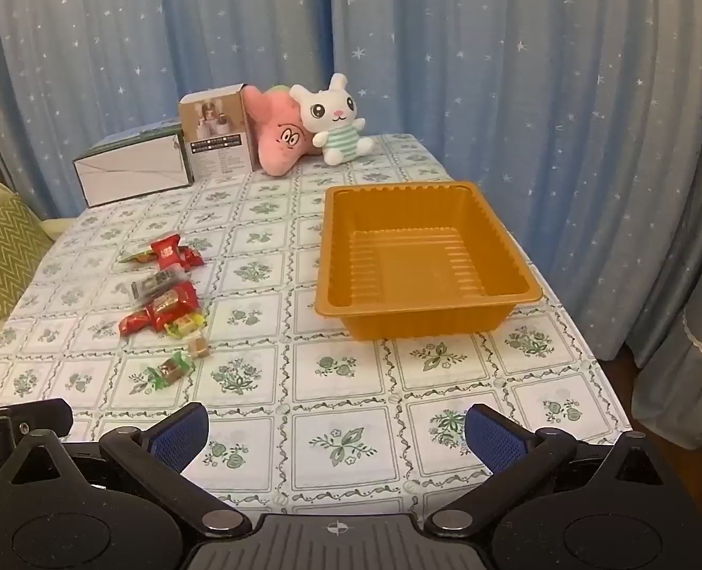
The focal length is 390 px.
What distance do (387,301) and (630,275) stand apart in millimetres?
1022

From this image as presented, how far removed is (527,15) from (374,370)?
2.964 feet

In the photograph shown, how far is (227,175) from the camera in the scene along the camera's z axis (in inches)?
30.75

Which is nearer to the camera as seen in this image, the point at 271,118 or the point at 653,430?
the point at 271,118

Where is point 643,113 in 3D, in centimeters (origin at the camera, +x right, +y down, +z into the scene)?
(80.3, -48.9, 78.0)

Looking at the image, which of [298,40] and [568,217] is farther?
[568,217]

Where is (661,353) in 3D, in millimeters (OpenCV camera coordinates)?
(1048, 204, 1003)

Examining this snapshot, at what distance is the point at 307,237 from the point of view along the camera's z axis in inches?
22.00

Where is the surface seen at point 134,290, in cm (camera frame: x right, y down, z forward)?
(-28.4, 0.4, 46.1)

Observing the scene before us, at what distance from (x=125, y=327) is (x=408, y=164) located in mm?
587

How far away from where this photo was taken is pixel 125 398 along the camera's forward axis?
1.138 feet

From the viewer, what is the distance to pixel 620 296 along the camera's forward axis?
107.2 cm

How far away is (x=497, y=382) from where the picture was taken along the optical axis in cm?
34.1

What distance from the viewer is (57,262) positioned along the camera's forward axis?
22.61 inches

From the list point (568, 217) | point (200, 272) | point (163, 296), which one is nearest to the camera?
point (163, 296)

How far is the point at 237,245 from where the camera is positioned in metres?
0.558

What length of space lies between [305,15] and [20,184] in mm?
1312

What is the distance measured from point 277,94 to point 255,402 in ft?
2.130

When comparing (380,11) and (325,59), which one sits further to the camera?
(325,59)

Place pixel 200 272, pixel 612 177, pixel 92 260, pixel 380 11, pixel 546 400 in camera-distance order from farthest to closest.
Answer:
pixel 612 177 > pixel 380 11 > pixel 92 260 > pixel 200 272 > pixel 546 400

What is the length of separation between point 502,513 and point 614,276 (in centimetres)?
130.8

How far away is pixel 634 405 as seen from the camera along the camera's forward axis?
1068mm

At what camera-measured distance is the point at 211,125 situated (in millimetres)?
715
